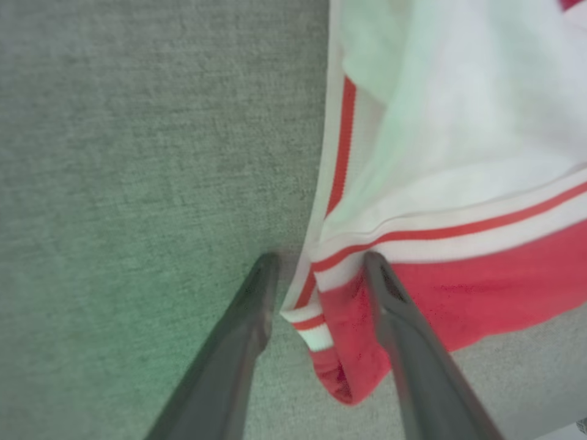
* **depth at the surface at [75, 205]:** 7.5 cm
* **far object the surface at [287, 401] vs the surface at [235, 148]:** The surface at [287, 401]
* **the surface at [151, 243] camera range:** 8.0 cm
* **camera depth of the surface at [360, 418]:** 11.5 cm
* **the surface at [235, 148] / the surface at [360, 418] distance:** 11.4 cm
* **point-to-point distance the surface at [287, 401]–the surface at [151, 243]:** 7.4 cm
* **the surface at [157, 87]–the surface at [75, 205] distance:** 3.4 cm
